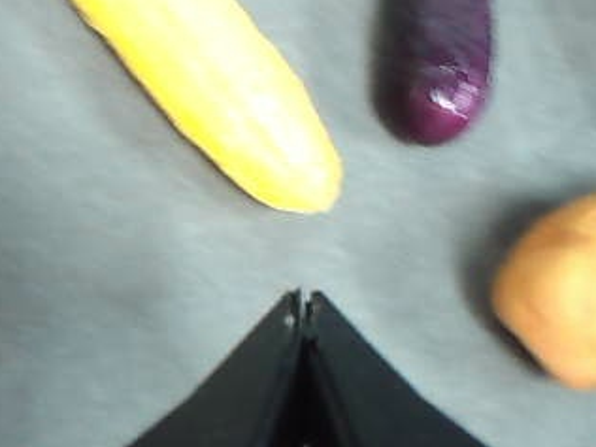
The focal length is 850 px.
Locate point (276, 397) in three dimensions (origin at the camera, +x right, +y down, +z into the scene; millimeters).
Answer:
(-2, 20, 99)

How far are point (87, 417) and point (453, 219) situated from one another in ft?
0.490

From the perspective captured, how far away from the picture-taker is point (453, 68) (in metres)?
0.307

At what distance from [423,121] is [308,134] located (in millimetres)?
53

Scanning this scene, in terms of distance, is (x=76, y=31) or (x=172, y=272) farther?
(x=76, y=31)

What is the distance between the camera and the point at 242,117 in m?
0.269

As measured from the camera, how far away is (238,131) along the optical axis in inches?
10.60

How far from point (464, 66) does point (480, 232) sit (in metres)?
0.063

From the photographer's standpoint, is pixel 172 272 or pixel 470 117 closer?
pixel 172 272

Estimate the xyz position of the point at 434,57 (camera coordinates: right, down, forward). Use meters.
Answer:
(0.050, -0.060, 0.308)

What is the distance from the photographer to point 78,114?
0.947ft

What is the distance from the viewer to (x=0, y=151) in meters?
0.274

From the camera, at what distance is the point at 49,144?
28.1 centimetres

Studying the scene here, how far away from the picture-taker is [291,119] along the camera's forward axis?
27.4cm

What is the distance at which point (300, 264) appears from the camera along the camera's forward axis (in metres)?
0.294

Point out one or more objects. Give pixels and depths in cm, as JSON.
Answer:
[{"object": "corn", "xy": [191, 40], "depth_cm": 27.1}]

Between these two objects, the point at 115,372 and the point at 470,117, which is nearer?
the point at 115,372

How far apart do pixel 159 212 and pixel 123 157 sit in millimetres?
23
